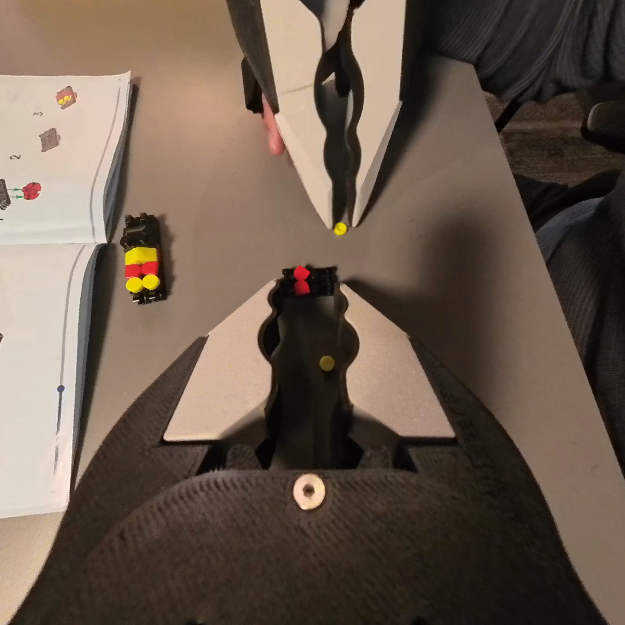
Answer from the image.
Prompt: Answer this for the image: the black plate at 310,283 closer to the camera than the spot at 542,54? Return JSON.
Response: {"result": true}

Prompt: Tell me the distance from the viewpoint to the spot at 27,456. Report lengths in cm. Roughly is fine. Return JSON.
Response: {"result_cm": 12}

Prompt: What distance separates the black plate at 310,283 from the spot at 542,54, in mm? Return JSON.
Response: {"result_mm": 281}

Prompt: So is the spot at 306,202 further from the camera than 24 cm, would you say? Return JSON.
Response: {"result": false}

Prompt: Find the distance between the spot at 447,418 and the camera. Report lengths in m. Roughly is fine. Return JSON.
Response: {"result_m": 0.07}

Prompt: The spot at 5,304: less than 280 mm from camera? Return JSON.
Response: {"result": true}

